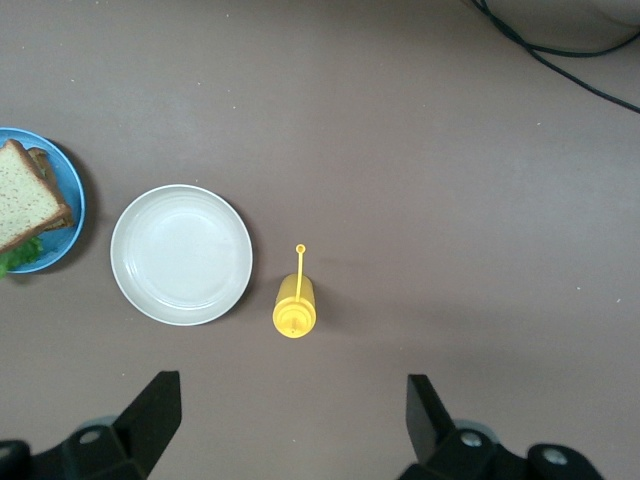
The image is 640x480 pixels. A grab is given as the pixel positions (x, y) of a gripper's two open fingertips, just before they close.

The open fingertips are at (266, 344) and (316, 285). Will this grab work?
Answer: Yes

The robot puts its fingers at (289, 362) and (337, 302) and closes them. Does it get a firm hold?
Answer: No

